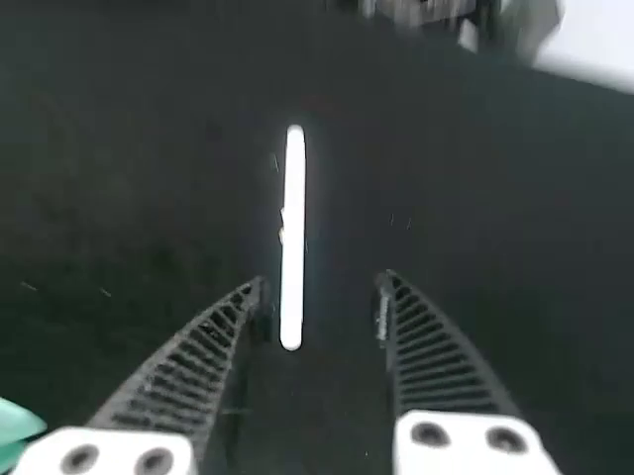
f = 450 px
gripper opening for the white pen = 0.016 metres
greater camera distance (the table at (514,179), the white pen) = the table
